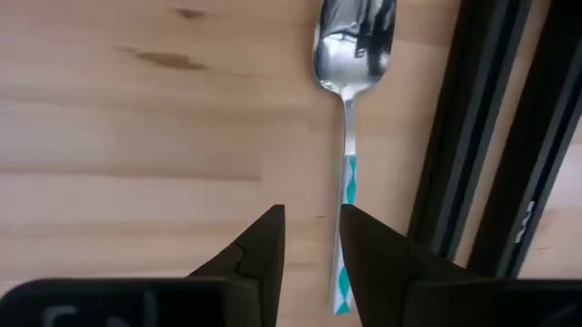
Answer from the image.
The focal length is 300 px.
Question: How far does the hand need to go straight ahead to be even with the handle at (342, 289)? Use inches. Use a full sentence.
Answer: The forward offset of the handle at (342, 289) from the gripper's fingertips along the tool axis is 2.1 inches.

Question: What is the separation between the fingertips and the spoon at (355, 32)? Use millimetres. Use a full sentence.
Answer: The Euclidean distance from the gripper fingertips to the spoon at (355, 32) is 94 millimetres.

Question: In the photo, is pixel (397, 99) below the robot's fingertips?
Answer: No.

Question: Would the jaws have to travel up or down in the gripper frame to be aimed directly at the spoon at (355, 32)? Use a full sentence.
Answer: For pointing at the spoon at (355, 32), the required vertical shift in gripper coordinates is up.

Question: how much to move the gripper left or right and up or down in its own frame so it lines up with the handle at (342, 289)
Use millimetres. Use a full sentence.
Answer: Aligning the claw with the handle at (342, 289) in the gripper's own frame takes 24 millimetres right and 84 millimetres down.

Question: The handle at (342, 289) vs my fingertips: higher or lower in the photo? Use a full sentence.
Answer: In the photo, the handle at (342, 289) appears lower than the fingertips.

